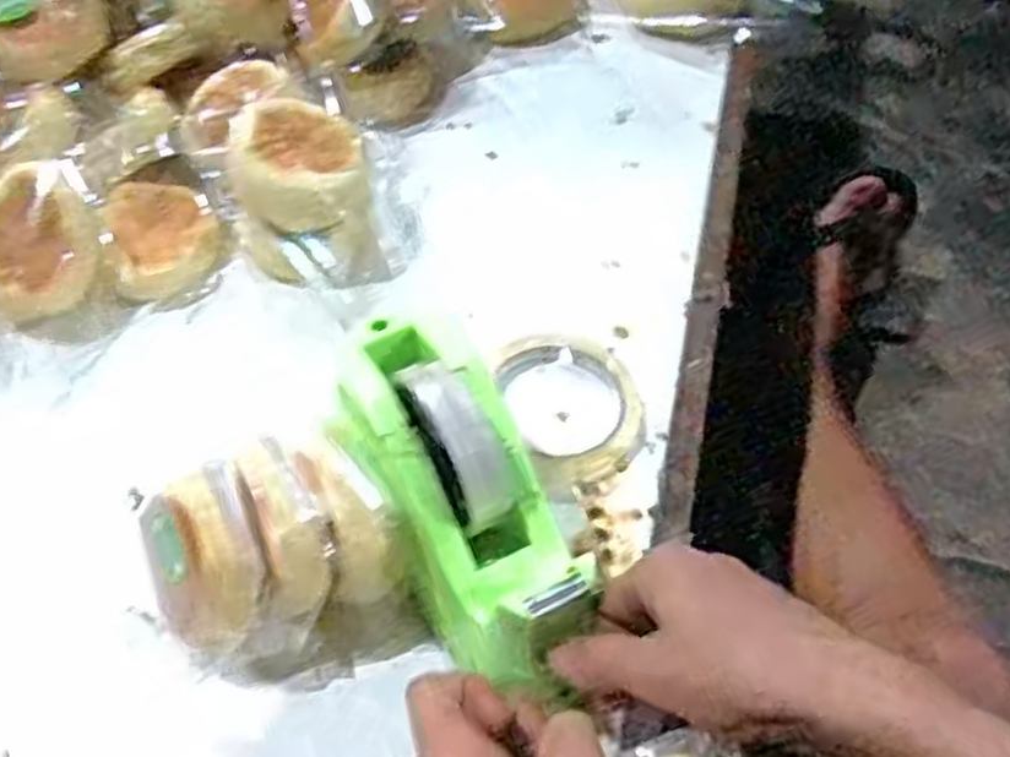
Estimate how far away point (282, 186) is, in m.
0.594
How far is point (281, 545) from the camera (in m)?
0.433
